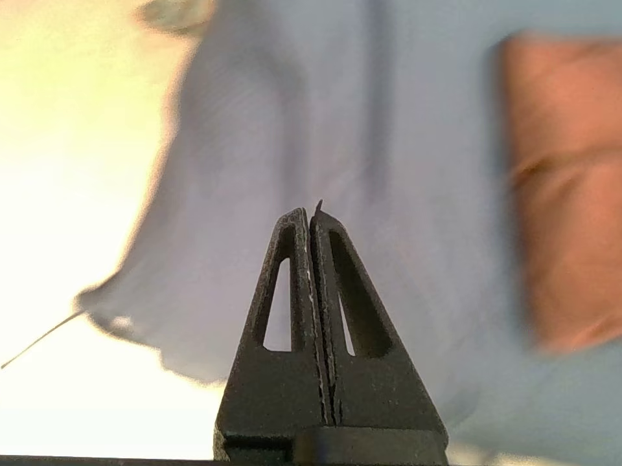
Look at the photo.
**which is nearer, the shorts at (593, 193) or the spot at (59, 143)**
shorts at (593, 193)

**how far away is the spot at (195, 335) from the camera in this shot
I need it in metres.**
0.342

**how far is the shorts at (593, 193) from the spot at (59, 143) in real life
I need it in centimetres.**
97.2

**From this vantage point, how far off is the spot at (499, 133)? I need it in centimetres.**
40.6

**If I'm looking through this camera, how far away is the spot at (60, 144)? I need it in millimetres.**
894

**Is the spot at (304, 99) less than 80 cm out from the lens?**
yes

